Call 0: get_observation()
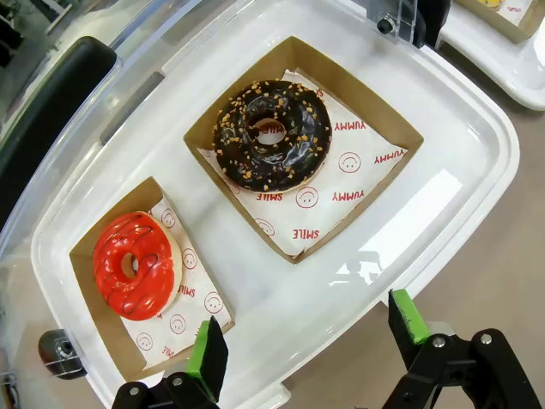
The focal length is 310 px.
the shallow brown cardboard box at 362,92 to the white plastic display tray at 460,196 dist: 11.5 cm
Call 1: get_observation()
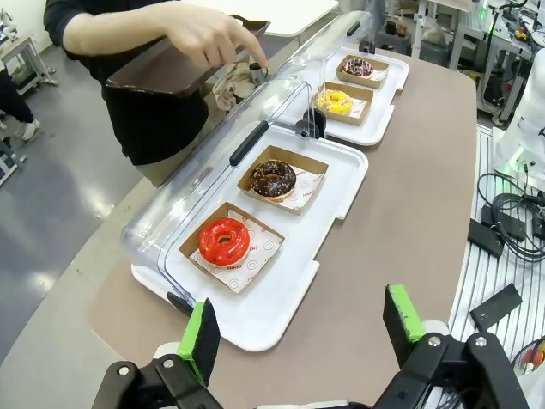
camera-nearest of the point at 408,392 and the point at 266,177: the point at 408,392
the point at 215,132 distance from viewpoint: 48.4 cm
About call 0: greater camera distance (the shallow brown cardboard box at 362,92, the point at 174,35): the point at 174,35
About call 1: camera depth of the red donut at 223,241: 55.7 cm
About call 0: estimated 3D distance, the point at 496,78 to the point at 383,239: 17.6 cm
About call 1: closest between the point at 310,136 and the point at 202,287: the point at 202,287
